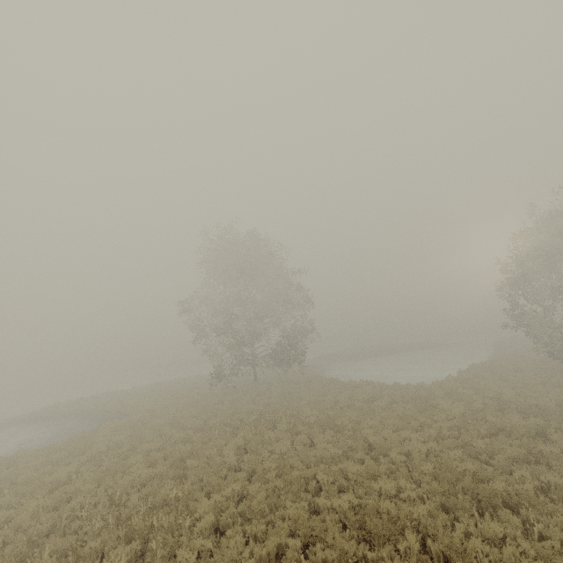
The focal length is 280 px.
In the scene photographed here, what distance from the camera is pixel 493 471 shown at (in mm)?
9391

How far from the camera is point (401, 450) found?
11.6m

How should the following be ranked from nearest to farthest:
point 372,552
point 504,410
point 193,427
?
point 372,552 → point 504,410 → point 193,427

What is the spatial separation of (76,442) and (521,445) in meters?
22.2

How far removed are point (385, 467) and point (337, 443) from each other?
2700mm

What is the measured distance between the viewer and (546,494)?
831cm

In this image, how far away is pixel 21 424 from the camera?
26.2 metres

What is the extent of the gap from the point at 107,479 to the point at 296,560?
29.3 ft

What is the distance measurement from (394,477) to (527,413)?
9.69 metres

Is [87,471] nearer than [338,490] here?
No

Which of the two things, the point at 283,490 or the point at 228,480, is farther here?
the point at 228,480

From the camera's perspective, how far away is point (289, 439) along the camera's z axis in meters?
14.2

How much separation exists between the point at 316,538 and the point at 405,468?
13.2 feet

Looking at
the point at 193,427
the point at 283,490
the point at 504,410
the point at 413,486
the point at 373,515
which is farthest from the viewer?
the point at 193,427

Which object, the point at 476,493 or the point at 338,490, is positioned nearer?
the point at 476,493

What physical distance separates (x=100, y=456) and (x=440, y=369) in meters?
33.3

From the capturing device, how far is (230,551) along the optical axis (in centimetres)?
694

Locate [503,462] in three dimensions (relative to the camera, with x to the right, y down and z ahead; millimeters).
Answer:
(7545, 6141, 9562)

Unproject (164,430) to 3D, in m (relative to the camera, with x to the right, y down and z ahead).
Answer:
(-7.28, 9.24, 17.45)

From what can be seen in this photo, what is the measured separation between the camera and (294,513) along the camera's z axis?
26.5ft
